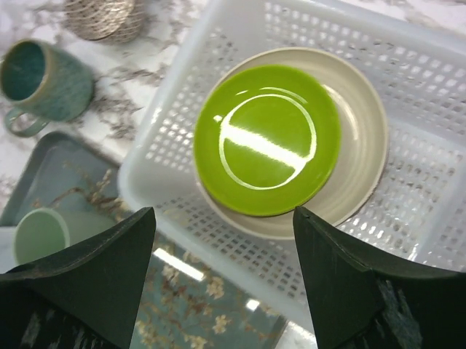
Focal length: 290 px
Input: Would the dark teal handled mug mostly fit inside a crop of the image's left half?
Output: yes
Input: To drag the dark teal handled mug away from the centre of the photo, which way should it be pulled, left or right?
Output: left
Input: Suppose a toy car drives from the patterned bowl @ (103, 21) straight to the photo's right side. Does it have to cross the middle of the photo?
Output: yes
